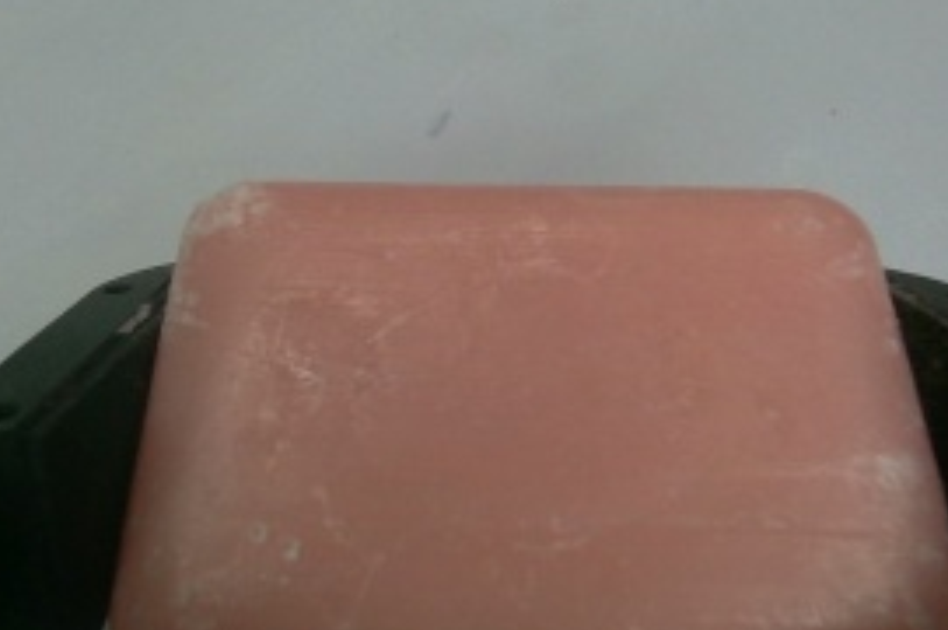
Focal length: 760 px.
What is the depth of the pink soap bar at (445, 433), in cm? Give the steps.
True size ≈ 6.8 cm
Opposite edges: (145, 433), (921, 433)
Size in pixels = 921 - 145 = 776 px
Depth = focal length * true size / size in pixels = 760 * 6.8 / 776 = 6.7 cm
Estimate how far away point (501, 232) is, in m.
0.072
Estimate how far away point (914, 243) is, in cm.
11.2
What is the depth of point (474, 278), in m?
0.070
